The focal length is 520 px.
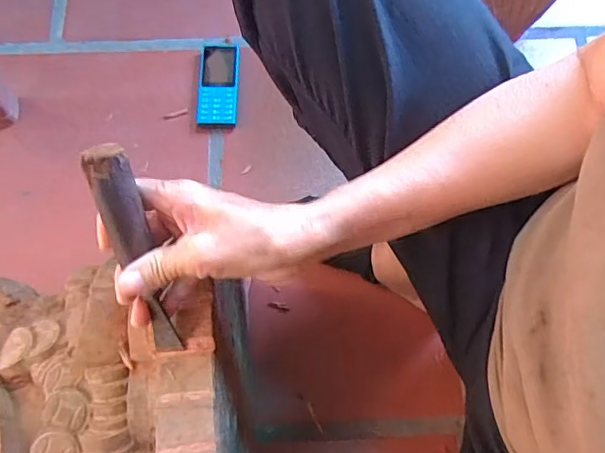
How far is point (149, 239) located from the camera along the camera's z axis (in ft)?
1.09

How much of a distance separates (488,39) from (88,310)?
0.35 meters

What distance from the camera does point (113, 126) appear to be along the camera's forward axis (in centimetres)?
69.6

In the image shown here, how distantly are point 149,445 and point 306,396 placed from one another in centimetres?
23.0

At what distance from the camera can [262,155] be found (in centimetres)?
68.2

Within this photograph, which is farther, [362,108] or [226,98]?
[226,98]

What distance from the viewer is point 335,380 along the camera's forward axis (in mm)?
581

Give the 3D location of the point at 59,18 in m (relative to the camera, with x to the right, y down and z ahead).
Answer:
(-0.355, -0.304, 0.769)

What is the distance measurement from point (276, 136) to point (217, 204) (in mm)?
375

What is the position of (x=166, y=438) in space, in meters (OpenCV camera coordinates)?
(-0.091, 0.142, 0.351)

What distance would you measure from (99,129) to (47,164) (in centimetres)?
8.0

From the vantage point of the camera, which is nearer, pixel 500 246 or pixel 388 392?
pixel 500 246

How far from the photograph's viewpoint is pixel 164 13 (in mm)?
775

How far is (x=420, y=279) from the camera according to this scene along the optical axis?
0.41 metres

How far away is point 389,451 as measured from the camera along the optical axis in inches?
22.10

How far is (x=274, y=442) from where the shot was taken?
54.7 cm

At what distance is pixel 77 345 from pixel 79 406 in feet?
0.14

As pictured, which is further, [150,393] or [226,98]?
[226,98]

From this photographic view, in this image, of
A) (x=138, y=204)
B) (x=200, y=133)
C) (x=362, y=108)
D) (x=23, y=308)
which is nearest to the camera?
(x=138, y=204)

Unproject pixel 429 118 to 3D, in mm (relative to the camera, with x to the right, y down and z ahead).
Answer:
(86, -74, 359)

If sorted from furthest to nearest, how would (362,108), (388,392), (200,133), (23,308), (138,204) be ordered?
1. (200,133)
2. (388,392)
3. (23,308)
4. (362,108)
5. (138,204)

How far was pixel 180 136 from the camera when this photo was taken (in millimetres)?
693

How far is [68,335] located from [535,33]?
71.7 centimetres
